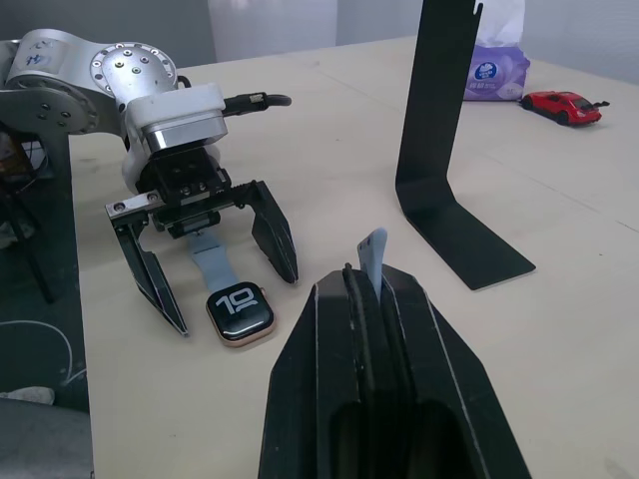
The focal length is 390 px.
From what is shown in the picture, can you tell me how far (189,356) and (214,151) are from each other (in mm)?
135

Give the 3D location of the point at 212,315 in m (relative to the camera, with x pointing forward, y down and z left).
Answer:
(0.231, 0.047, 0.060)

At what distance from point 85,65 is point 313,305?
0.27 meters

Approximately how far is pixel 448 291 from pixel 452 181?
153 mm

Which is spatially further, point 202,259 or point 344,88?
point 344,88

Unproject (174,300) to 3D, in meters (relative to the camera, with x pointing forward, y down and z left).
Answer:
(0.232, 0.039, 0.083)

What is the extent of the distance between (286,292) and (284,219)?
0.05m

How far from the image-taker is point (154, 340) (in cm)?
22.8

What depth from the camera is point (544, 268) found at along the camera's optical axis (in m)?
0.27

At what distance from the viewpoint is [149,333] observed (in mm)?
232

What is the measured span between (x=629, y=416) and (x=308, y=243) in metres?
0.21

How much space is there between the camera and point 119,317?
241 millimetres

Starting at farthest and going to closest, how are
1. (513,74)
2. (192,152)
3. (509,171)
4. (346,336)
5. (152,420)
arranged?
(513,74)
(509,171)
(192,152)
(152,420)
(346,336)

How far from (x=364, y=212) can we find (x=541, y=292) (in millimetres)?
144

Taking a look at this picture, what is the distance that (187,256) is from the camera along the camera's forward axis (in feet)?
0.94

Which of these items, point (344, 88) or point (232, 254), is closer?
point (232, 254)

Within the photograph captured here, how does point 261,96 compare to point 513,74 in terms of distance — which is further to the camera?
point 513,74

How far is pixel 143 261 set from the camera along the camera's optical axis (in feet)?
0.77

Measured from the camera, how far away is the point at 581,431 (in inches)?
7.06

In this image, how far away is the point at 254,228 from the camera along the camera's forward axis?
0.933ft

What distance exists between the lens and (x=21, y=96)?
0.25m

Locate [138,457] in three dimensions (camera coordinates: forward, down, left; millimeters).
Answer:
(177, 101, 80)

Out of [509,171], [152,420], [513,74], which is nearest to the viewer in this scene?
[152,420]
